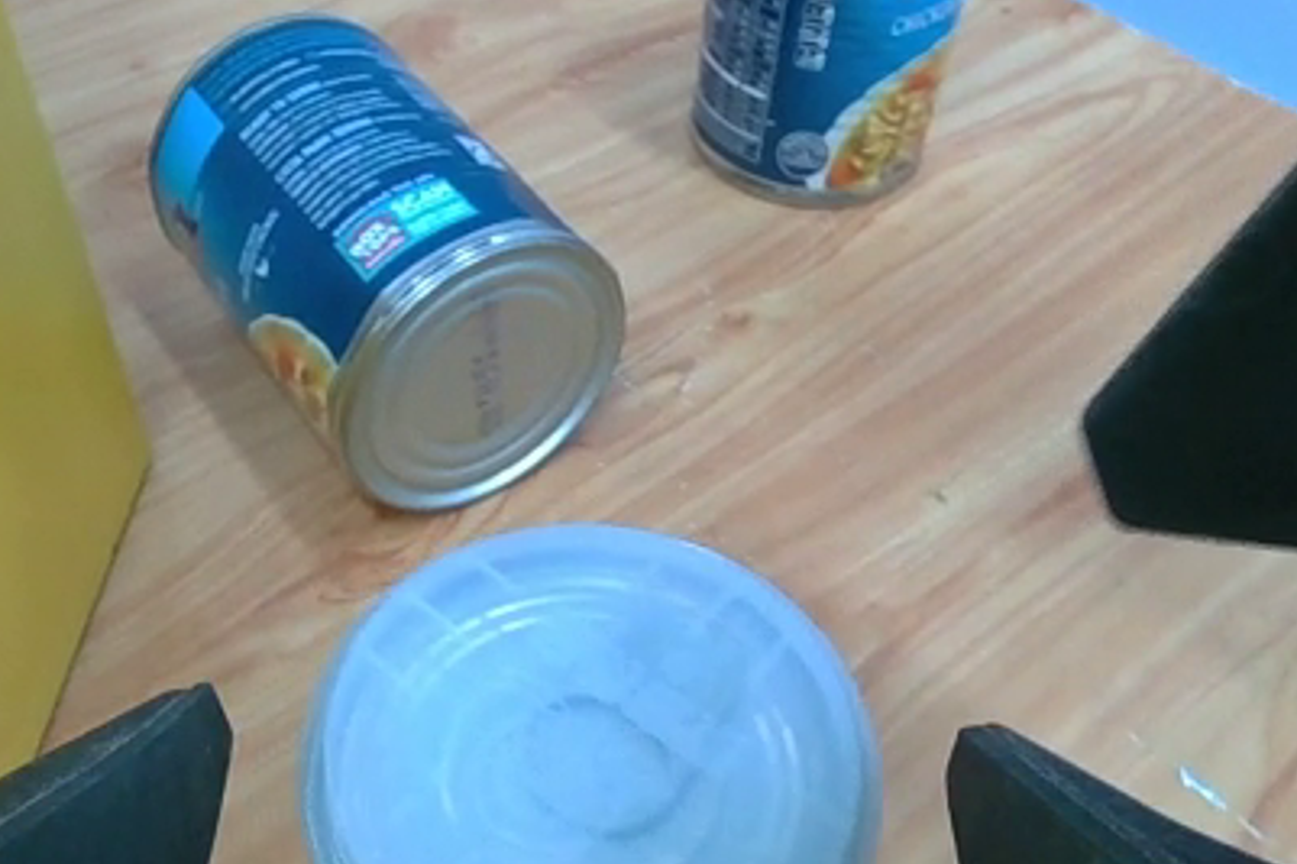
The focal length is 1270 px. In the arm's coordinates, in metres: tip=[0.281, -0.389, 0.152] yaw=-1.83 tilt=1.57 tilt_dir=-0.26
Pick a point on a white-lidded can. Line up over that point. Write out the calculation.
White-lidded can: pixel (590, 784)
Spot straight below the gripper: (586, 741)
Error right in the image ≈ 0.000 m
Error up in the image ≈ -0.009 m
Image right, in the arm's axes = (cos(yaw), sin(yaw)) = (cos(-1.83), sin(-1.83)) = (-0.256, -0.967)
Image up, in the arm's axes = (-sin(yaw), cos(yaw)) = (0.967, -0.256)
Move = error right × image right + error up × image up = 0.000 × (-0.256, -0.967) + (-0.009) × (0.967, -0.256) = (-0.009, 0.002) m
New position = tip + move = (0.281, -0.389) + (-0.009, 0.002) = (0.272, -0.387) m
Length of the move = √((-0.009)² + 0.002²) = 0.009 m
Lined up already (within 0.02 m)? 0.009 < 0.02, so yes
